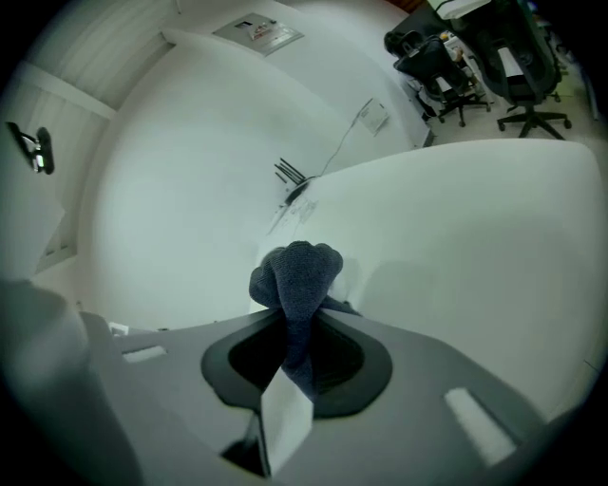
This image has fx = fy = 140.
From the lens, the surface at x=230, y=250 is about 1.05 m away.
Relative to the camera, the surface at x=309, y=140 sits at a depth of 0.96 m.
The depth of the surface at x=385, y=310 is 0.13 m.
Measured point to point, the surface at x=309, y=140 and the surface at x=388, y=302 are 1.16 m apart.
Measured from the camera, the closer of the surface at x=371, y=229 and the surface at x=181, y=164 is the surface at x=371, y=229.
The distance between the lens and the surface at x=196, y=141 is 0.79 m.
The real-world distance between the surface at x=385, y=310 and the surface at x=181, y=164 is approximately 1.32 m.
